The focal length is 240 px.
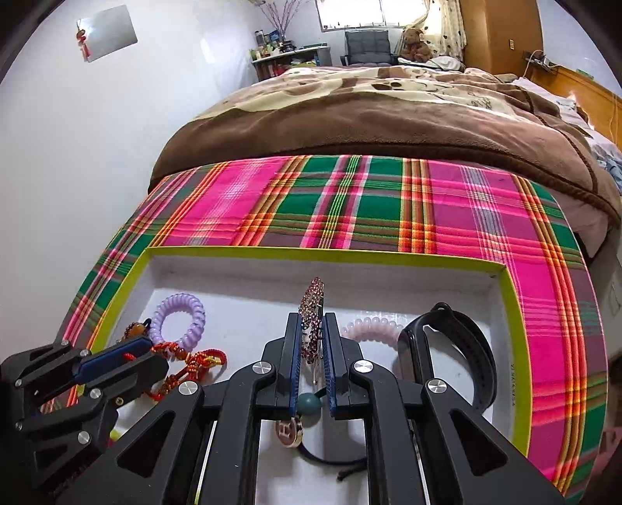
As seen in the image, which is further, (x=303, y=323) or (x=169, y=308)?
(x=169, y=308)

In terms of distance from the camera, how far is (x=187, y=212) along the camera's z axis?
26.7cm

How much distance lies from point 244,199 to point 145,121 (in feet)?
4.89

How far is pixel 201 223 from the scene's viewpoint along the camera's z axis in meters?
0.24

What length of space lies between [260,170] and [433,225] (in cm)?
21.5

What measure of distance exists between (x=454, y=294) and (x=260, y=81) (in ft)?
9.16

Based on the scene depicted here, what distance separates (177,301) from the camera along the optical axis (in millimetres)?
167

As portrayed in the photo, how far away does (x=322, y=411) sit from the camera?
0.11 metres

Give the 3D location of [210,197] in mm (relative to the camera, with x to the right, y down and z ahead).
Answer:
(-123, -79, 274)

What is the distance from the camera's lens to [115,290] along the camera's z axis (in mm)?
206

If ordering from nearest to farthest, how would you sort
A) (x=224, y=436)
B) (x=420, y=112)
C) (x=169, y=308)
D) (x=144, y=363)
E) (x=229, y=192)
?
(x=224, y=436) → (x=144, y=363) → (x=169, y=308) → (x=229, y=192) → (x=420, y=112)

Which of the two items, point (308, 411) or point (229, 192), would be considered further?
point (229, 192)

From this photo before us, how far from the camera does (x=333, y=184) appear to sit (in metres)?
0.23

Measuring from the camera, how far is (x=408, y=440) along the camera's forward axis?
0.04 meters

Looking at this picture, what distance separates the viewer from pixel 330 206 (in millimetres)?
212

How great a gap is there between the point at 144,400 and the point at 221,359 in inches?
3.09

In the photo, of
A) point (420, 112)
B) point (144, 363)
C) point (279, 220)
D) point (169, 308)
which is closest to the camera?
point (144, 363)

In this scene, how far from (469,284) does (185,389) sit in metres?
0.15

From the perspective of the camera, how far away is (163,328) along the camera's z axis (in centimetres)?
15.9

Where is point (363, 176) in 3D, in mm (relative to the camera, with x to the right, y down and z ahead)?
(57, -87, 234)

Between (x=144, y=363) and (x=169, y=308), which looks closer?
(x=144, y=363)

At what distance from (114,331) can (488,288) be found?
278 mm

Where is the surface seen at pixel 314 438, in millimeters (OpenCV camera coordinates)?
(3, 92, 99)
